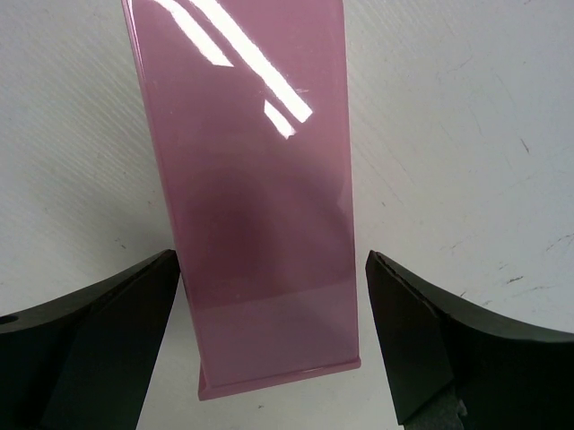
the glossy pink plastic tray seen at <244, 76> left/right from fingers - 0.008 metres to the left
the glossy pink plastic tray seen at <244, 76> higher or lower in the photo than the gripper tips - higher
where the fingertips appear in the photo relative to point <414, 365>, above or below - above
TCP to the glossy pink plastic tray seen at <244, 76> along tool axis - 0.030 metres
